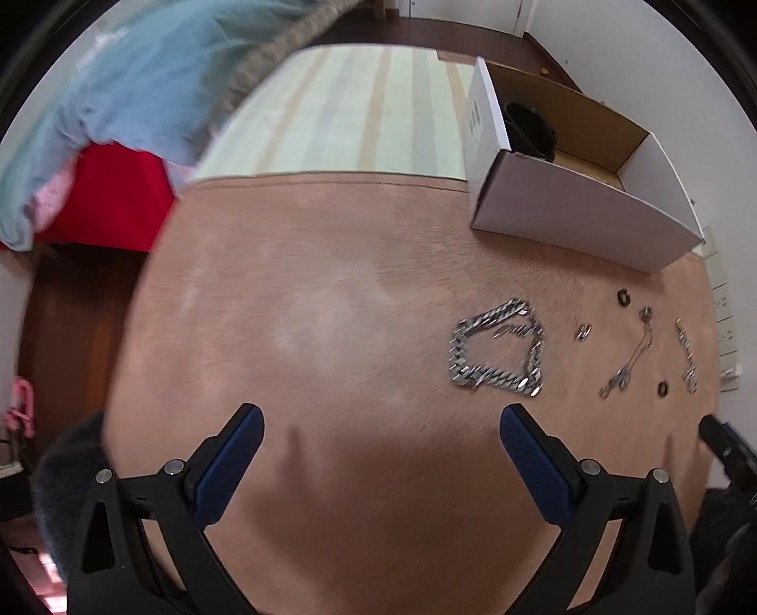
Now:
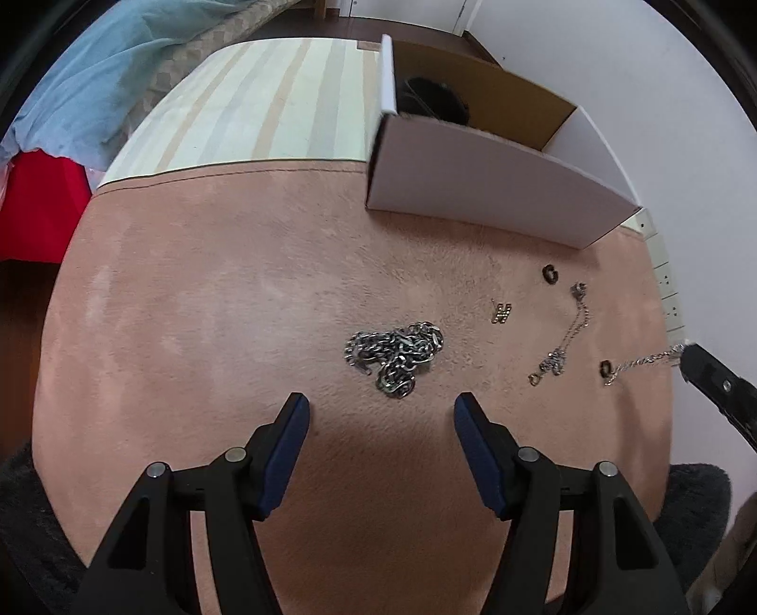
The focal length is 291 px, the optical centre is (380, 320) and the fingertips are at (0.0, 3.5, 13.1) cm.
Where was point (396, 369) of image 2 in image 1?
[494, 377]
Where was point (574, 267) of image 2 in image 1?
[644, 291]
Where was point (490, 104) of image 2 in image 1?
[573, 128]
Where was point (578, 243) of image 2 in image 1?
[649, 269]
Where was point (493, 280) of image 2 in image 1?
[577, 301]
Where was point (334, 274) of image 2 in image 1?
[444, 287]
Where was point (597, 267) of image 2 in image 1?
[663, 291]
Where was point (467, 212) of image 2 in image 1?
[558, 237]
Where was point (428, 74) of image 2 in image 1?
[519, 99]
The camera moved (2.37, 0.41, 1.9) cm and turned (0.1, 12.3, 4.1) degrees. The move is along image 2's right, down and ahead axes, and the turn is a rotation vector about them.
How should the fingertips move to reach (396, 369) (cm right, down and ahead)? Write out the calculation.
Match in image 1: (494, 377)
Lens distortion: too large to triangulate
Estimated depth ~ 13.7 cm
Right of the camera = (x - centre x) * depth / focal length = (396 - 380) * 13.7 / 291 = 0.8 cm
Down from the camera = (y - centre y) * depth / focal length = (369 - 320) * 13.7 / 291 = 2.3 cm
From the fingertips = (right, down, depth) - fingertips = (0.8, 2.3, 13.7) - (0.0, 3.5, 13.1) = (0.8, -1.2, 0.6) cm
Is that point where the fingertips would close? maybe
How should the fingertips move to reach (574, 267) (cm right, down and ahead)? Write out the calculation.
Match in image 1: (644, 291)
Lens distortion: too large to triangulate
Estimated depth ~ 18.4 cm
Right of the camera ~ 14.8 cm
Down from the camera ~ -4.1 cm
From the fingertips = (right, down, depth) - fingertips = (14.8, -4.1, 18.4) - (0.0, 3.5, 13.1) = (14.8, -7.6, 5.3) cm
Is that point where the fingertips would close? no
